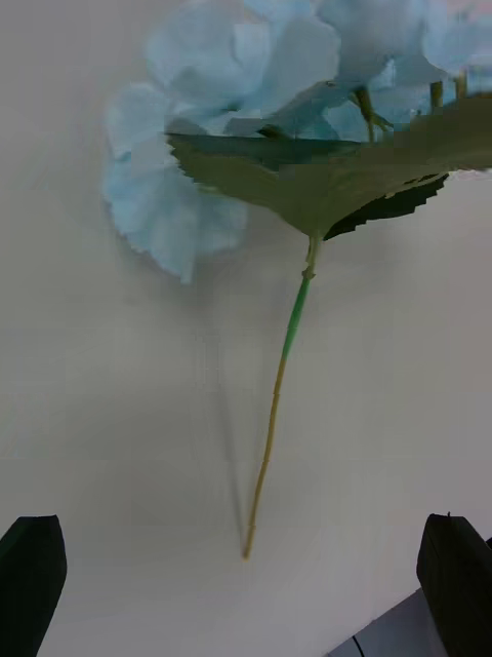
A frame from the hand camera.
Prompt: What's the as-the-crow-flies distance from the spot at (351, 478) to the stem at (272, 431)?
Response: I get 0.088 meters.

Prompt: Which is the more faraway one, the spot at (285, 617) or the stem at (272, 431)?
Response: The more distant is the spot at (285, 617).

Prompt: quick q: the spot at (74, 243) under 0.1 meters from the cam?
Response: no

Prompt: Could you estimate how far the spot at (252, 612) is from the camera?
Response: It's roughly 0.257 meters from the lens.

